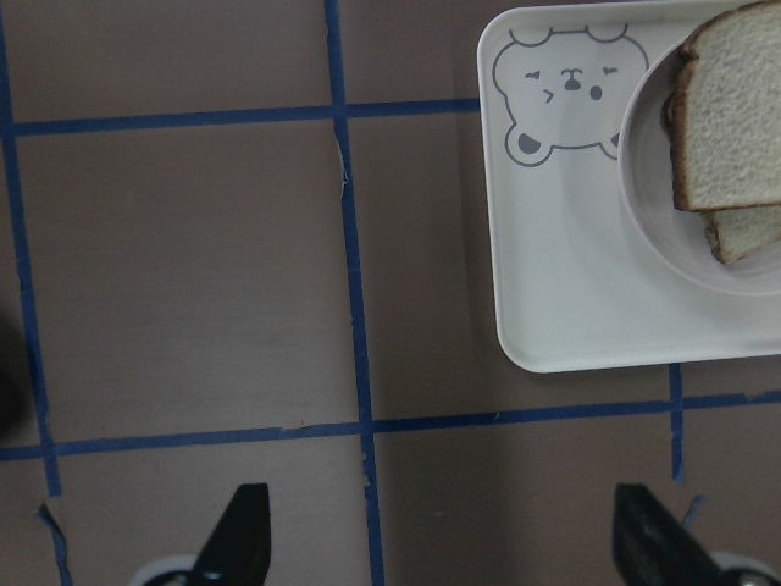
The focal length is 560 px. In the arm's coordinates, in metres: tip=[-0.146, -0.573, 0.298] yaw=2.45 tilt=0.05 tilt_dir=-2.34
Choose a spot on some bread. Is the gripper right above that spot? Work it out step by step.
Bread: at (738, 232)
Spot straight below the gripper: (409, 350)
Offset right in the image: about 0.248 m
Offset up in the image: about 0.087 m
Image right, in the arm's axes = (cos(yaw), sin(yaw)) = (cos(2.45), sin(2.45)) = (-0.770, 0.638)
Image up, in the arm's axes = (-sin(yaw), cos(yaw)) = (-0.638, -0.770)
Move = offset right * image right + offset up * image up = 0.248 * (-0.770, 0.638) + 0.087 * (-0.638, -0.770) = (-0.246, 0.091) m
Target = tip + move = (-0.146, -0.573) + (-0.246, 0.091) = (-0.392, -0.482) m
Distance to move = sqrt((-0.246)^2 + 0.091^2) = 0.262 m
Lined up (within 0.02 m)? 0.262 >= 0.02, so no
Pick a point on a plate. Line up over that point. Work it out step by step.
Plate: at (671, 231)
Spot straight below the gripper: (409, 350)
Offset right in the image: about 0.200 m
Offset up in the image: about 0.089 m
Image right, in the arm's axes = (cos(yaw), sin(yaw)) = (cos(2.45), sin(2.45)) = (-0.770, 0.638)
Image up, in the arm's axes = (-sin(yaw), cos(yaw)) = (-0.638, -0.770)
Move = offset right * image right + offset up * image up = 0.200 * (-0.770, 0.638) + 0.089 * (-0.638, -0.770) = (-0.211, 0.059) m
Target = tip + move = (-0.146, -0.573) + (-0.211, 0.059) = (-0.357, -0.514) m
Distance to move = sqrt((-0.211)^2 + 0.059^2) = 0.219 m
Lined up before moving (within 0.02 m)? 0.219 >= 0.02, so no
